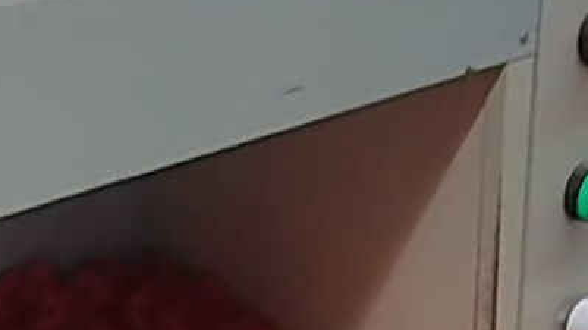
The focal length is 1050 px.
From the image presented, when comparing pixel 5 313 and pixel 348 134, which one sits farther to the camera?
pixel 5 313

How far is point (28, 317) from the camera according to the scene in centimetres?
59.7

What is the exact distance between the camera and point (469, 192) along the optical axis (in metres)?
0.496

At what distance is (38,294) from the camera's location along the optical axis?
1.989 ft

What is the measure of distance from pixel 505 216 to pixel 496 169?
0.068 ft

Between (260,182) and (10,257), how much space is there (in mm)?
166

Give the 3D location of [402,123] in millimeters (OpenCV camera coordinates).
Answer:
(51, -19, 496)

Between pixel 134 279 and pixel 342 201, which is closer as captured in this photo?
pixel 342 201

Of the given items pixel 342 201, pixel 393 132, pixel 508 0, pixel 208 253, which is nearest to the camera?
pixel 508 0

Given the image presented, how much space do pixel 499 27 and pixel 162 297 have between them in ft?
0.925

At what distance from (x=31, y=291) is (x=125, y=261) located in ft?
0.192

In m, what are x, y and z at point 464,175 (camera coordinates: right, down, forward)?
(0.079, 0.005, 0.491)

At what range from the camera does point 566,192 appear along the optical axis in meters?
0.490

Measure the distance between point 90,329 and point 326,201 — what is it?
15.6 centimetres

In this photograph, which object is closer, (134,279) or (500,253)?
(500,253)

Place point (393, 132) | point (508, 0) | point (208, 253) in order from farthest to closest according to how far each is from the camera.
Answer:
point (208, 253)
point (393, 132)
point (508, 0)

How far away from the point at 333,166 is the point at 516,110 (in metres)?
0.127

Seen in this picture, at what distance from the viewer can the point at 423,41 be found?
1.477ft

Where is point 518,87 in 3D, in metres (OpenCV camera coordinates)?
(0.093, -0.032, 0.437)

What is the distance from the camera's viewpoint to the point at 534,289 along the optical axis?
0.528m

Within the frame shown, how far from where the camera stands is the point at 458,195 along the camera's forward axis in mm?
505

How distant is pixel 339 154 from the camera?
0.536m

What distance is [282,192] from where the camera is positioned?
575 millimetres
